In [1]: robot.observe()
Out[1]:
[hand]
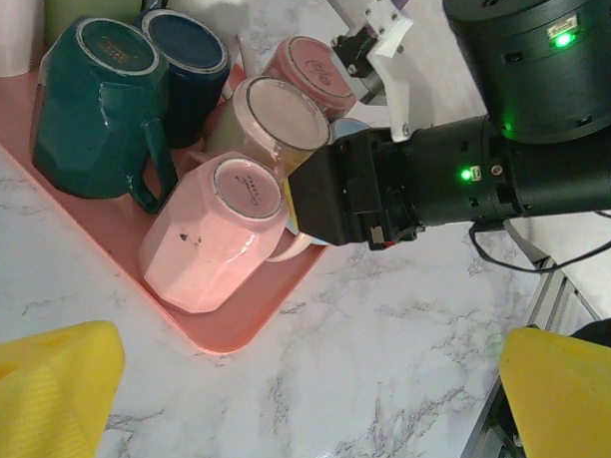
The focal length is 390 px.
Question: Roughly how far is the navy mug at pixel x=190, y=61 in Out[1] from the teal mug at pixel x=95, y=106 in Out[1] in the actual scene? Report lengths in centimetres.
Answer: Close to 10.1cm.

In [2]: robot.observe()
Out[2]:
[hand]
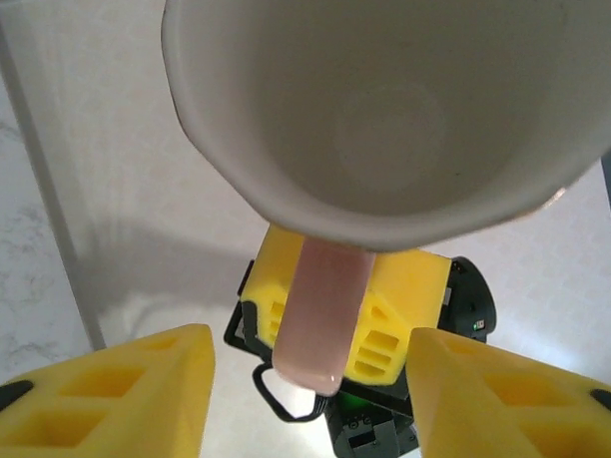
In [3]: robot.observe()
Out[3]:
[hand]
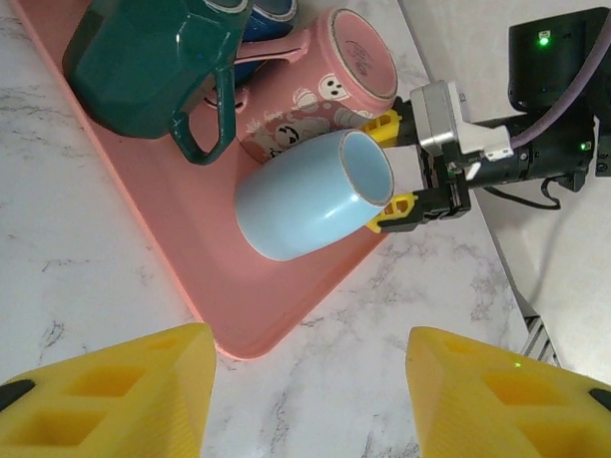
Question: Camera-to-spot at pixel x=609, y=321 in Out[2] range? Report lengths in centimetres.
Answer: Looks like 73.1cm.

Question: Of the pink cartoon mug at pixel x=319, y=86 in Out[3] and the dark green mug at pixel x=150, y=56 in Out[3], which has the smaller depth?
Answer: It's the dark green mug.

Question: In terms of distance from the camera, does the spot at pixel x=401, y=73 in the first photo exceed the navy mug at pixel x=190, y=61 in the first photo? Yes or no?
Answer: no

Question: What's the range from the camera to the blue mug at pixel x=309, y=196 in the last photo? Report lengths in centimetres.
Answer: Maybe 26.6cm.

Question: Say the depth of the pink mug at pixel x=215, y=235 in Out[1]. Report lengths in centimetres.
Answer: I'd estimate 22.9cm.

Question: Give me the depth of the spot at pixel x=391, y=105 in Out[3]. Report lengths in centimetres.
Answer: Around 29.2cm.

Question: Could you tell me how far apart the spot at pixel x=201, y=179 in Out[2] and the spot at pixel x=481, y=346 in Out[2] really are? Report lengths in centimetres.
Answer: Just about 62.9cm.

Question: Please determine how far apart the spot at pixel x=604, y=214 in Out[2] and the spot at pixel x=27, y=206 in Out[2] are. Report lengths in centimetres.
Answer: roughly 95.3cm

